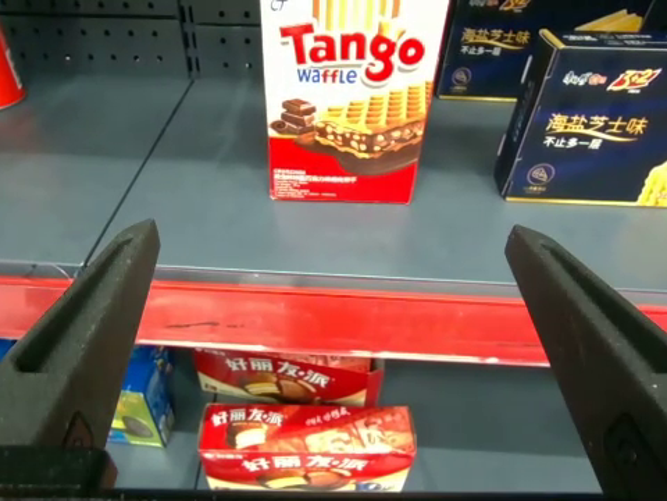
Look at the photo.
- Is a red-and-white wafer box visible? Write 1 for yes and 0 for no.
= 1
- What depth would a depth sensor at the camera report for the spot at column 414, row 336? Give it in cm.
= 27.9
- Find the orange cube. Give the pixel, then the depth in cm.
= not in frame
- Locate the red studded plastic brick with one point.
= can't see any red studded plastic brick
